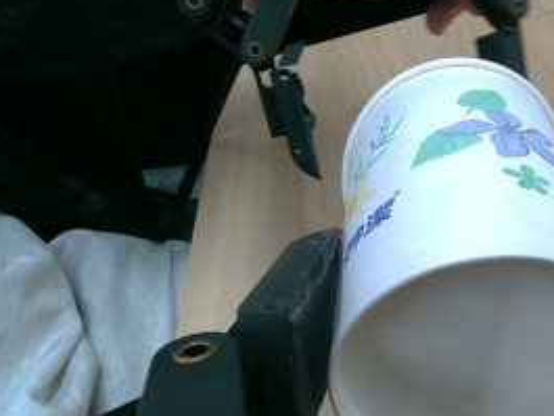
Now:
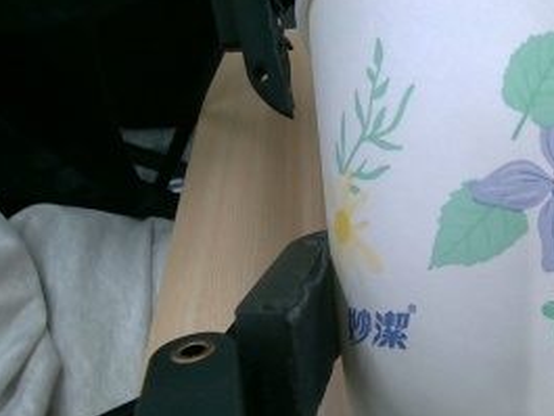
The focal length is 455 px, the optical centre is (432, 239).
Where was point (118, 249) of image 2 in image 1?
[142, 268]
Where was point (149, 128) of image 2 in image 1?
[164, 167]
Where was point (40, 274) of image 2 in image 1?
[77, 290]
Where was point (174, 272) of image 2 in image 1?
[195, 282]
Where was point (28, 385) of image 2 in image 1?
[73, 379]
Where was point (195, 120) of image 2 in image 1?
[206, 150]
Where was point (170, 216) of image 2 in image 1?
[187, 237]
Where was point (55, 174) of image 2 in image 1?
[84, 204]
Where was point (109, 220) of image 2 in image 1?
[133, 243]
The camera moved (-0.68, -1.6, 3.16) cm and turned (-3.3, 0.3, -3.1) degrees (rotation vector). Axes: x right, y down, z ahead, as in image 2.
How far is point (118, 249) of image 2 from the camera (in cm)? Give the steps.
In image 1: (142, 268)
Lens distortion: small
Corrected for the turn = (142, 268) rotated by (3.3, -0.3, 3.1) degrees = (138, 226)
Parallax in y = 226 - 249 = -23 px
Pixels from centre = 226 - 239 = -13 px
Depth = (focal length * move down - pixels from centre * move ahead) / parallax = (455 * (-1.6) - (-13) * 3.16) / (-23) = (-728 - (-41.08)) / (-23) = -686.92 / (-23) = 29.9 cm
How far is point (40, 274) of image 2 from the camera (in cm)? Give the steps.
In image 1: (77, 290)
Lens distortion: small
Corrected for the turn = (77, 290) rotated by (3.3, -0.3, 3.1) degrees = (73, 244)
Parallax in x = 73 - 40 = 33 px
Pixels from centre = 73 - 432 = -359 px
Depth = (focal length * move right - pixels from centre * move ahead) / parallax = (455 * (-0.68) - (-359) * 3.16) / 33 = (-309.4 - (-1134.44)) / 33 = 825.04 / 33 = 25.0 cm
